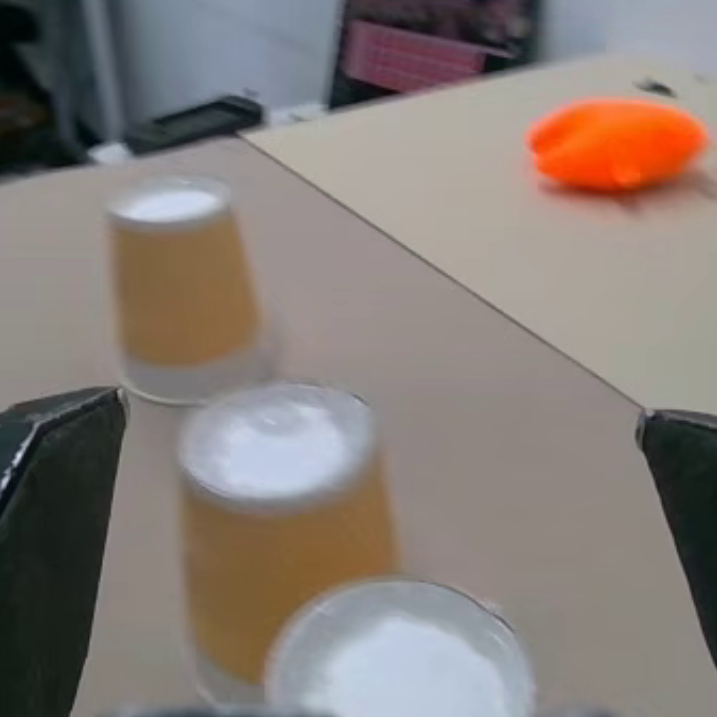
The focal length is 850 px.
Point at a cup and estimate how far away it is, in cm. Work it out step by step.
Location: (188, 312)
Endpoints: (115, 301), (250, 278)
Span in the image = √((250 − 115)² + (301 − 278)²) = 137 px
Physical span ≈ 6.0 cm
Depth = focal length × physical span / span in the image = 850 × 6.0 / 137 = 37.2 cm
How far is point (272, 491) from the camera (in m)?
0.212
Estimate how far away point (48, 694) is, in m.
0.073
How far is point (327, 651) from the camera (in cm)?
17.3
